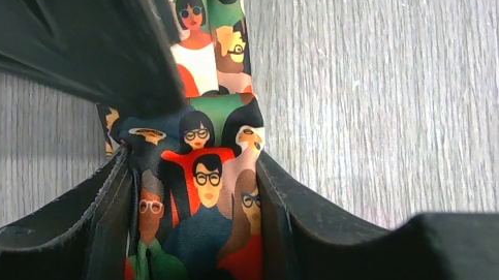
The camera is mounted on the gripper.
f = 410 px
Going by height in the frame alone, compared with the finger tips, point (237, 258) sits lower.
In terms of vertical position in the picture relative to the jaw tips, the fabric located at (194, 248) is further down.
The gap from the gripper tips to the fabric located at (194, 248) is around 46 mm.
